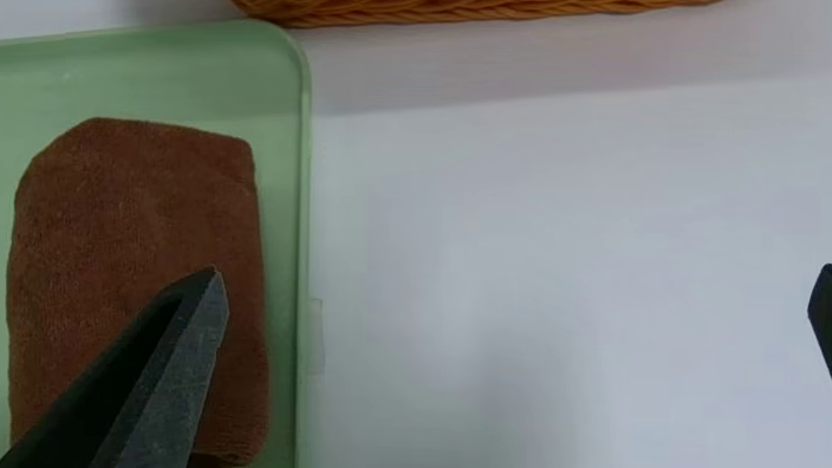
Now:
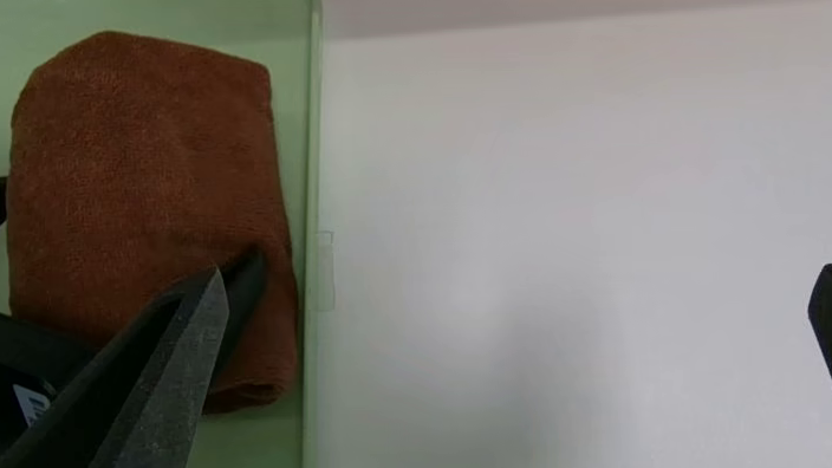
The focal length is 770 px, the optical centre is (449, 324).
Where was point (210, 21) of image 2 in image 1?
[206, 99]
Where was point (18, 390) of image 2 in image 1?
hidden
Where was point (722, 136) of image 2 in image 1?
[688, 206]
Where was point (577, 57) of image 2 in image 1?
[551, 132]
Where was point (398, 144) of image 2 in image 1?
[384, 215]
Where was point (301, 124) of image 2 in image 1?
[293, 196]
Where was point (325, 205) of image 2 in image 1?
[315, 273]
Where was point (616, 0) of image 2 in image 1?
[587, 78]
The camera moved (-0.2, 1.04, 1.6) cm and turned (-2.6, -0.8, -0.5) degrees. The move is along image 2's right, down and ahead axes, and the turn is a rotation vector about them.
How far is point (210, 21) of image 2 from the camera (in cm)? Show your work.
In image 1: (206, 99)
Lens distortion: small
Without the rotation = (206, 99) rotated by (2.6, 0.8, 0.5) degrees = (216, 60)
Shift in y = 60 - 21 = 39 px
Pixels from centre = 60 - 324 = -264 px
Depth = (focal length * move down - pixels from centre * move ahead) / shift = (770 * 1.04 - (-264) * 1.6) / 39 = (800.8 - (-422.4)) / 39 = 1223.2 / 39 = 31.4 cm
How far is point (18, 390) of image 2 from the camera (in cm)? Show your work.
In image 1: hidden, so can't triangulate
Depth ≈ 18.5 cm
